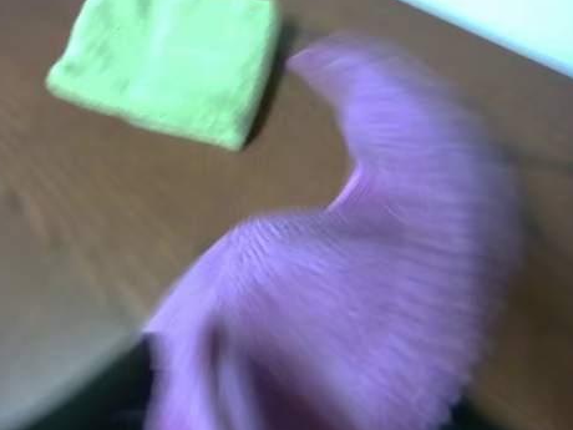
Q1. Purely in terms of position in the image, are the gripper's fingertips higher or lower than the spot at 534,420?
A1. higher

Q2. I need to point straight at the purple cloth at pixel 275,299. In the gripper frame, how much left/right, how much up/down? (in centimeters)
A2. right by 0.5cm, down by 7.2cm

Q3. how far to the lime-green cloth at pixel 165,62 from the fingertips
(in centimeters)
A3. approximately 27.4cm

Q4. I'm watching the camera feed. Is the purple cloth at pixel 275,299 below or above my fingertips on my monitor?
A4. above

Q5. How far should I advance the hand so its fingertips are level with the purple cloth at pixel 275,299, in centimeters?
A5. approximately 12.6cm

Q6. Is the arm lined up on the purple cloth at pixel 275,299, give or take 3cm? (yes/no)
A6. no

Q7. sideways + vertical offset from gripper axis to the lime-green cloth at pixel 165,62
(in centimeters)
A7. left by 7.8cm, up by 5.2cm

